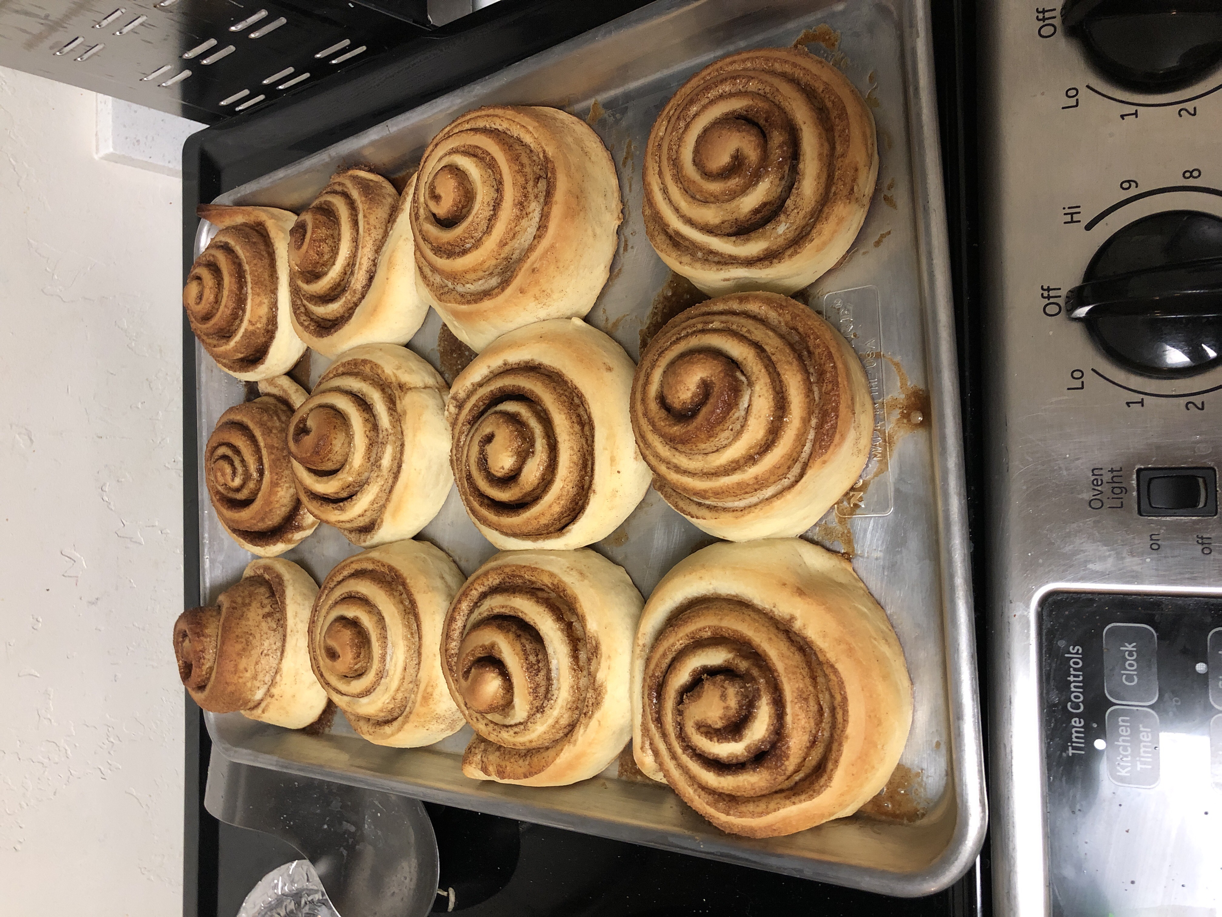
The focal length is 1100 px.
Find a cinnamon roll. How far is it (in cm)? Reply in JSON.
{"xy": [769, 687], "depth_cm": 38.2}
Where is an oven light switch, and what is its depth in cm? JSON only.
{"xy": [1177, 492], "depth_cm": 31.8}
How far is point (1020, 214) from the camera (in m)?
0.339
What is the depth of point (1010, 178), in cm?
34.1
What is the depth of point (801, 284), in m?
0.423
